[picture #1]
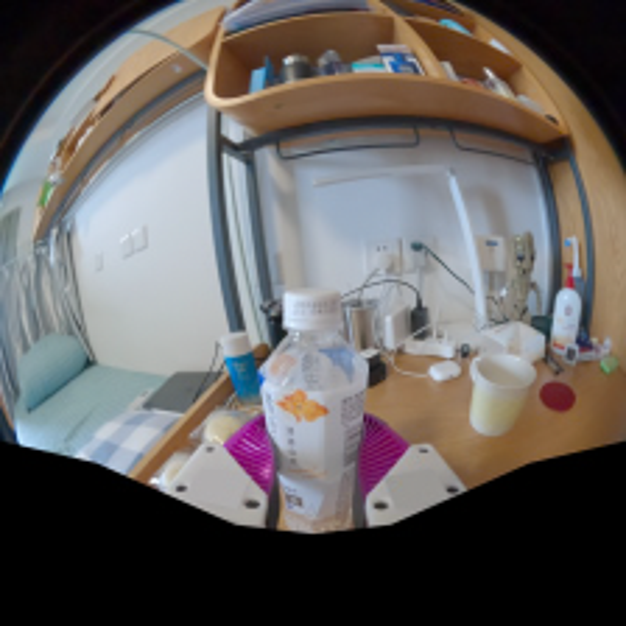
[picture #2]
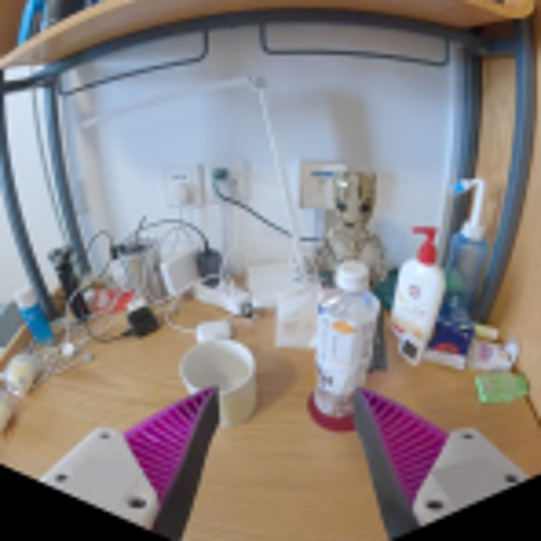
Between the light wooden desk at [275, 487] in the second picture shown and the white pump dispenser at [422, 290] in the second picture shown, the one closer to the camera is the light wooden desk.
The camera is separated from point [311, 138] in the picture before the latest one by 0.434 m.
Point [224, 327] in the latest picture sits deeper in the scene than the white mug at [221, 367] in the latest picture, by 0.108 m.
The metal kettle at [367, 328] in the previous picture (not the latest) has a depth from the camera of 0.452 m.
